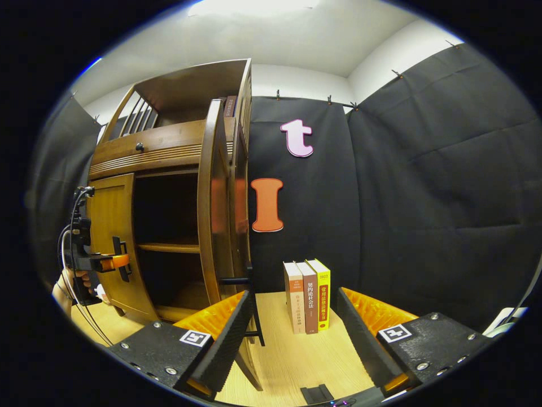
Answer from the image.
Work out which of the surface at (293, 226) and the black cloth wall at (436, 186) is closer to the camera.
The black cloth wall at (436, 186) is nearer the lens.
